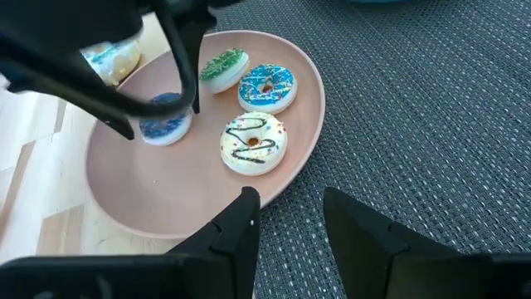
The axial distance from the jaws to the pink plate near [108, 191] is 80 millimetres.
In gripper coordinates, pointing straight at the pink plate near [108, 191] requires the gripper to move down.
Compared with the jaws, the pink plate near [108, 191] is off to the left.
